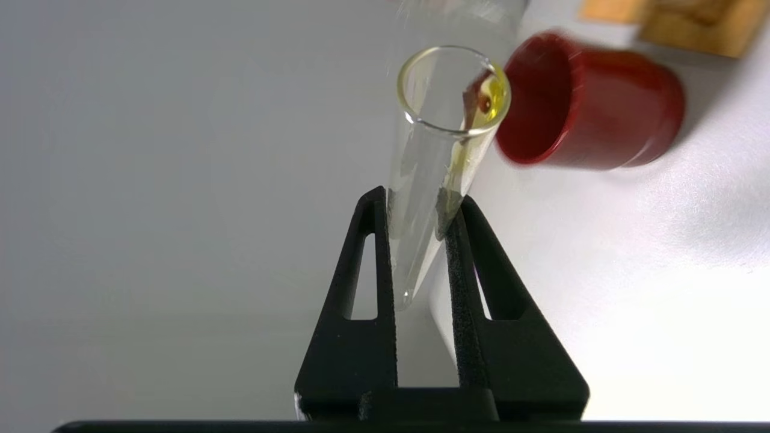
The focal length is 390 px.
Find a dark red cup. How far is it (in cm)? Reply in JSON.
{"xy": [594, 116], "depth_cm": 21.3}
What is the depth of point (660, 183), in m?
0.256
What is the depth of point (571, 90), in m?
0.264
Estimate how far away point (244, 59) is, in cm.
35.7
